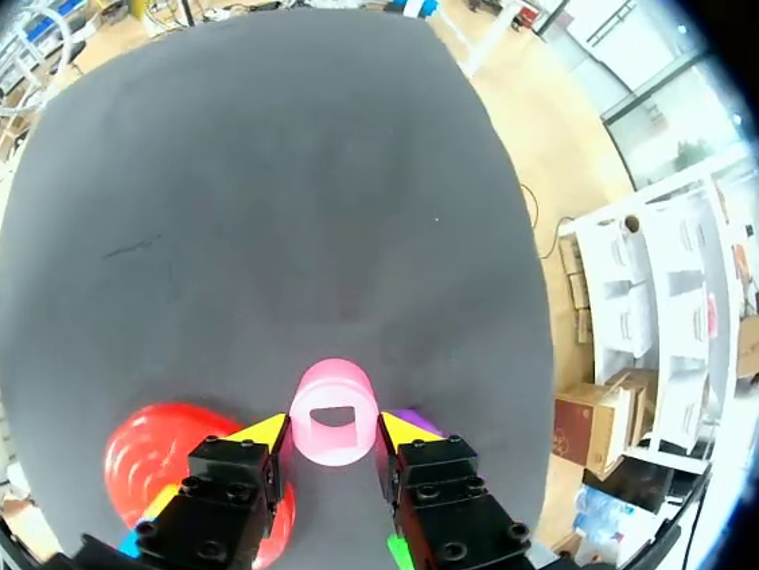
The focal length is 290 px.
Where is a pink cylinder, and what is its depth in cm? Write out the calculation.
Position in the image: (334, 383)
Edges: (290, 412), (377, 412)
Apparent size = 377 − 290 = 87 px
Physical size ≈ 3.6 cm
Depth = focal length × physical size / apparent size = 290 × 3.6 / 87 = 12.0 cm
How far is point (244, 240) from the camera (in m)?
0.196
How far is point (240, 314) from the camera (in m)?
0.194
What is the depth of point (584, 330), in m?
1.022
